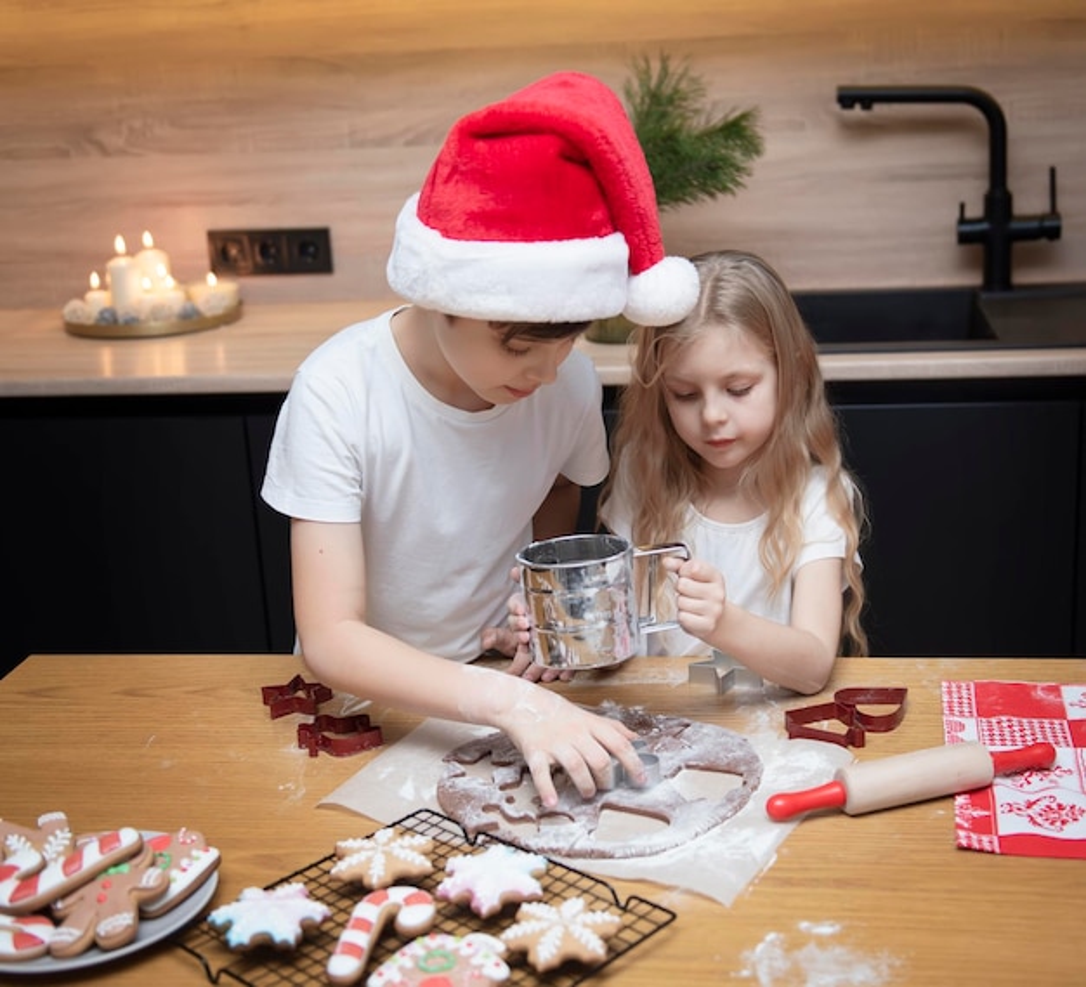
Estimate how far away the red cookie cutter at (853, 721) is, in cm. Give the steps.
Opposite edges: (784, 717), (903, 717)
Real span across the line of sight ≈ 9.7 cm
Span in pixels = 903 - 784 = 119 px
Focal length ≈ 1420 px
Distance = focal length · real span / span in pixels = 1420 · 9.7 / 119 = 115.7 cm
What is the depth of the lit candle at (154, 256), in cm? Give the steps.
Opposite edges: (145, 230), (160, 287)
Real span across the line of sight ≈ 10.5 cm
Span in pixels = √((160 - 145)² + (287 - 230)²) = 59 px
Distance = focal length · real span / span in pixels = 1420 · 10.5 / 59 = 252.7 cm
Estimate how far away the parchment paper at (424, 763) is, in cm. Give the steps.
Opposite edges: (325, 803), (849, 757)
Real span across the line of sight ≈ 39.1 cm
Span in pixels = √((849 - 325)² + (803 - 757)²) = 526 px
Distance = focal length · real span / span in pixels = 1420 · 39.1 / 526 = 105.6 cm
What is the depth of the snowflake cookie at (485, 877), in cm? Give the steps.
Opposite edges: (436, 888), (542, 888)
Real span across the line of sight ≈ 6.7 cm
Span in pixels = 542 - 436 = 106 px
Distance = focal length · real span / span in pixels = 1420 · 6.7 / 106 = 89.8 cm
